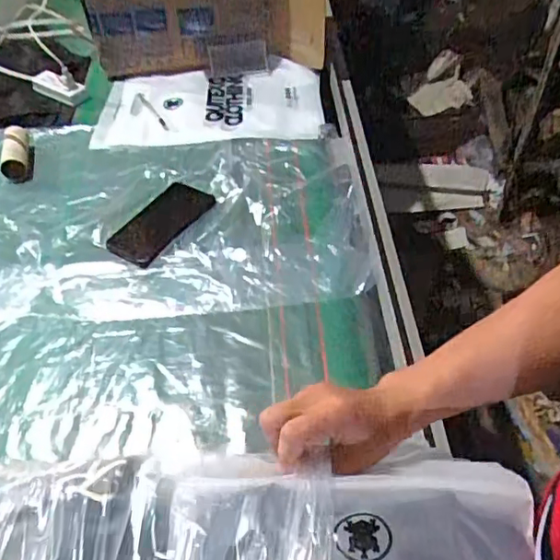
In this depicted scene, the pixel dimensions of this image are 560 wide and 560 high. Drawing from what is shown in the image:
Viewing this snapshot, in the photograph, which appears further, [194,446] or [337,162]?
[337,162]

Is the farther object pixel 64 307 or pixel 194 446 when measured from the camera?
pixel 64 307

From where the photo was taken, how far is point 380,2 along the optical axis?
1848mm

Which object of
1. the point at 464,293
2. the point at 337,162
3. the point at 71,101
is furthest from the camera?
the point at 464,293

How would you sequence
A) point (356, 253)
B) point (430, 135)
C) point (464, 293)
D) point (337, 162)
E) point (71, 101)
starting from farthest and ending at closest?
point (430, 135), point (464, 293), point (71, 101), point (337, 162), point (356, 253)

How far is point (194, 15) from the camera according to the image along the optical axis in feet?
3.36

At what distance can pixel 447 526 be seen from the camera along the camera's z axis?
370mm

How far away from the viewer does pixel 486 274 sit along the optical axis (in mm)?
1996

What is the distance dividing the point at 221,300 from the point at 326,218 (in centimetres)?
21.1

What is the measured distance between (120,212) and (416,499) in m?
0.64

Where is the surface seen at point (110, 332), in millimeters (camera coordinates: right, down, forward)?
(-213, 67, 720)

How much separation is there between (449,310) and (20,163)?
55.14 inches

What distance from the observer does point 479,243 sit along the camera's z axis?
82.69 inches

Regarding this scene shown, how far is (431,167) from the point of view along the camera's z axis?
235.6cm

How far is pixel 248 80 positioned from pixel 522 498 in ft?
3.01

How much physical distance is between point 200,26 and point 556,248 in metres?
1.35

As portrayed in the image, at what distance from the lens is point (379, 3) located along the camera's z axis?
72.44 inches

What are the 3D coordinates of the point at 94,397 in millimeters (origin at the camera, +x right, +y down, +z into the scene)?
(-216, 137, 660)

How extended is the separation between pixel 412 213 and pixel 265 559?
6.408ft

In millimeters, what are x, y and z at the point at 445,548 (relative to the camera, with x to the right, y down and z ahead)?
(104, 169, 358)

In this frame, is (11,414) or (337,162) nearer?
(11,414)

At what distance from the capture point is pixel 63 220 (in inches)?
34.31

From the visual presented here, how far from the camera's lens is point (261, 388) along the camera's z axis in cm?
64.4
